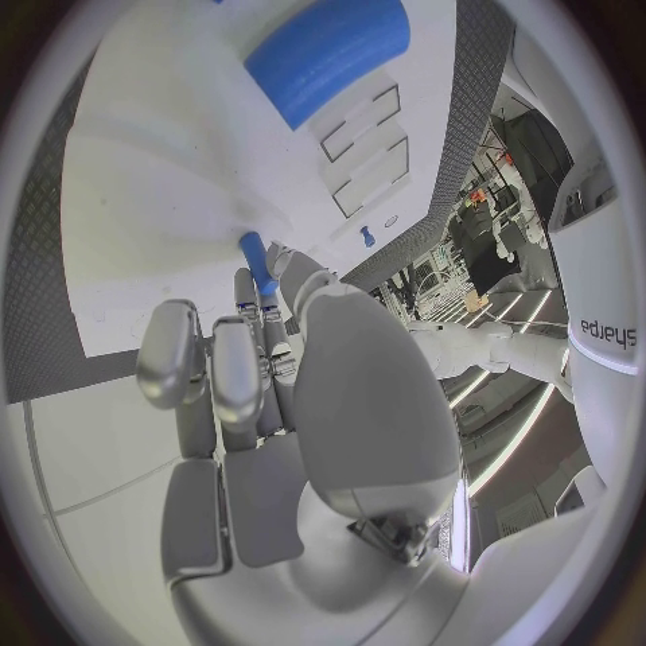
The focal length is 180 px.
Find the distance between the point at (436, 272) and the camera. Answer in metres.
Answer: ~2.082 metres
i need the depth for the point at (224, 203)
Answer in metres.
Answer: ~0.100 metres
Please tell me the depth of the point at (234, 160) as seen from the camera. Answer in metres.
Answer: ~0.081 metres
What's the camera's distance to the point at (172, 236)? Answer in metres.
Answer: ~0.093 metres
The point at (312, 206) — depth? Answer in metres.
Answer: ~0.144 metres
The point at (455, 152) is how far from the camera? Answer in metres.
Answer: ~0.148 metres
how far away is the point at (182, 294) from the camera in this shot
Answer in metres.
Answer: ~0.142 metres
